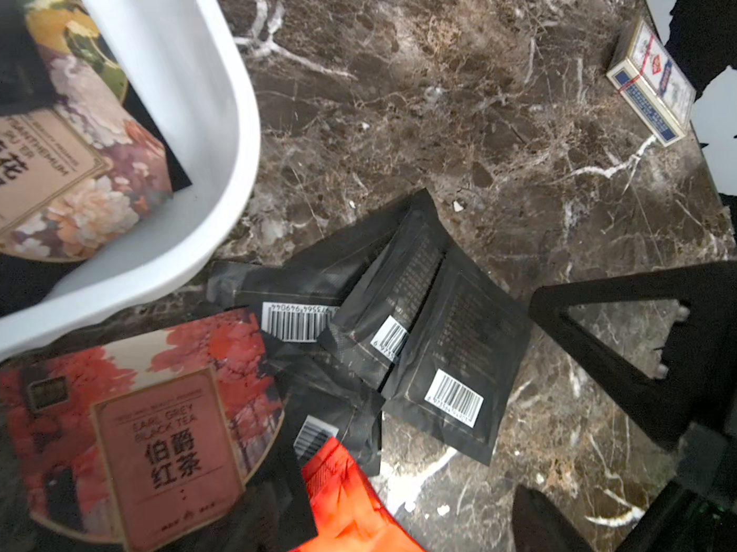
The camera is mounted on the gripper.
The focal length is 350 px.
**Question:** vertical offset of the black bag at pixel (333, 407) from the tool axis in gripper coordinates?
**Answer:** Down by 2.2 cm.

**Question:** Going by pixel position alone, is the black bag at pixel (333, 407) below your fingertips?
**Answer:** No.

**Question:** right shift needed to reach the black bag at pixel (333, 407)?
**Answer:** no

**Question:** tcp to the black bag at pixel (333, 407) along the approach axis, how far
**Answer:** About 6.0 cm.

